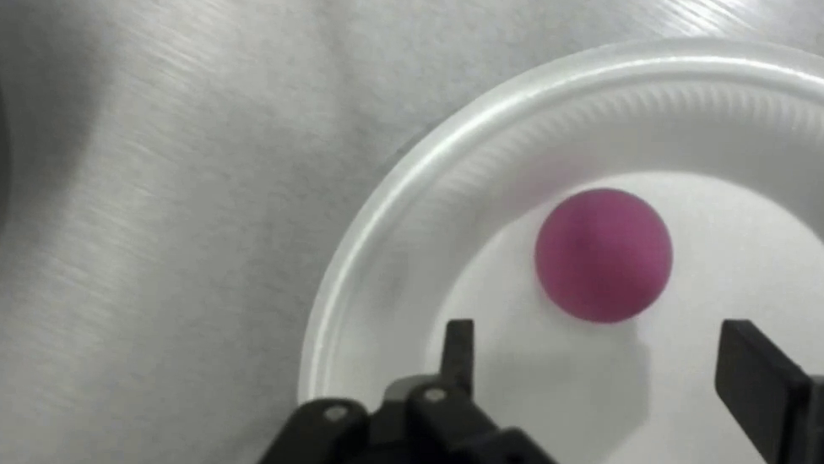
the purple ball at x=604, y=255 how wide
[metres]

0.044 metres

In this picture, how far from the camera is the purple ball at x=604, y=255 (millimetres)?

191 millimetres

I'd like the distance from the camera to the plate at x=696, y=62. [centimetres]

16.9 centimetres

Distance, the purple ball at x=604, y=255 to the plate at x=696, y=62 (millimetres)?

60 millimetres

